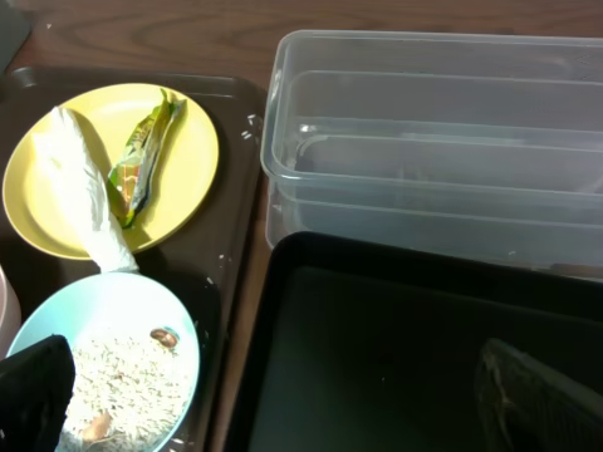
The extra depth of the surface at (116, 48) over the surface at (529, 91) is 12 centimetres.
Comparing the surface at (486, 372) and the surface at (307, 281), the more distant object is the surface at (307, 281).
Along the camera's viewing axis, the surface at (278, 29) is 45 centimetres out.
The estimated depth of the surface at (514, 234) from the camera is 27 centimetres.
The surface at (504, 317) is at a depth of 30 centimetres.
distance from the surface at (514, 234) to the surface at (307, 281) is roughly 14 centimetres
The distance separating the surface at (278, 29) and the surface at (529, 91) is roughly 27 centimetres.
